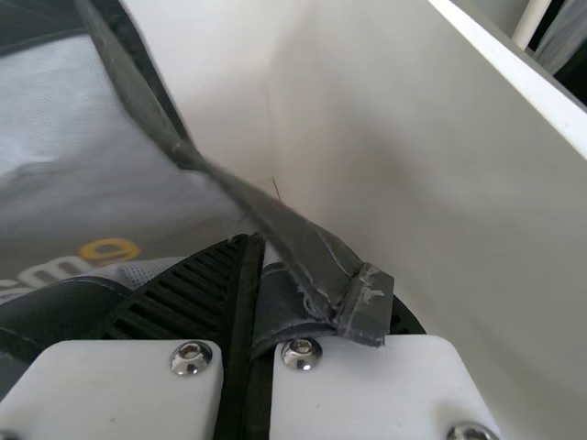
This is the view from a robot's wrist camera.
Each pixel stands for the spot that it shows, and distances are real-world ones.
- Q: distance between point (229, 16) and point (240, 57)?
- 2 inches or so.
- Could you work out the distance between point (285, 196) and point (162, 64)?
- The distance is about 9 inches.
- Could you estimate how far point (182, 66) is from the camera?
- 15 inches, roughly.
